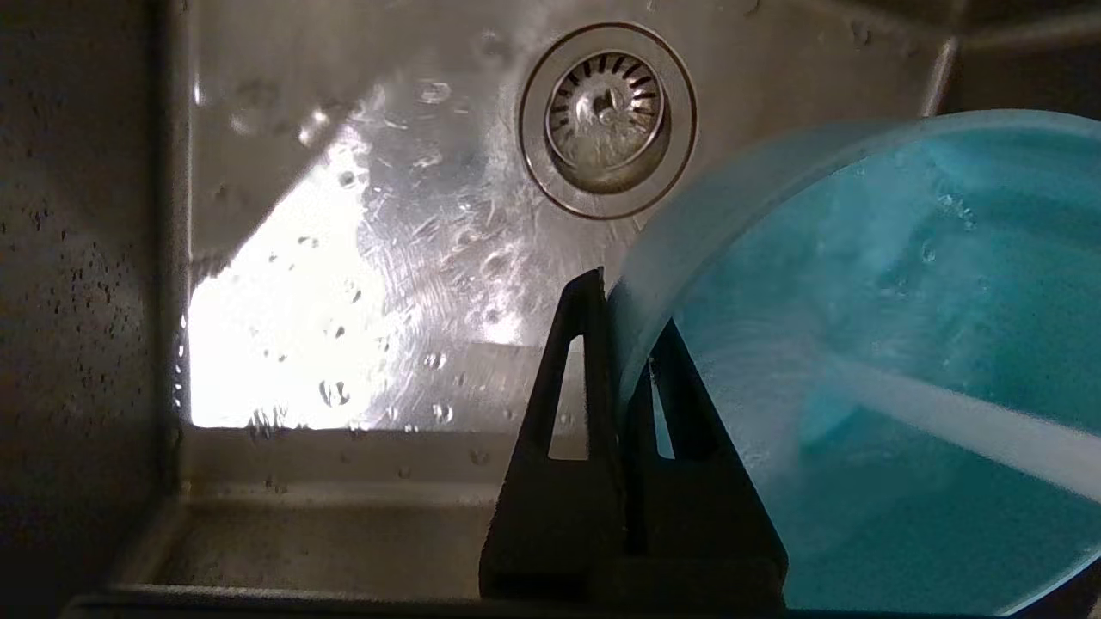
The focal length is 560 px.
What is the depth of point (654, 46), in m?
0.341
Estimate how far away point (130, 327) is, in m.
0.275
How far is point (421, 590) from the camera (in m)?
0.336
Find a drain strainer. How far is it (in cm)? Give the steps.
Pixel: (609, 101)
Endpoints: (520, 121), (695, 121)
Span in the image = 695 - 520 = 175 px
Physical span ~ 11.5 cm
Depth = focal length * physical span / span in the image = 560 * 11.5 / 175 = 36.8 cm
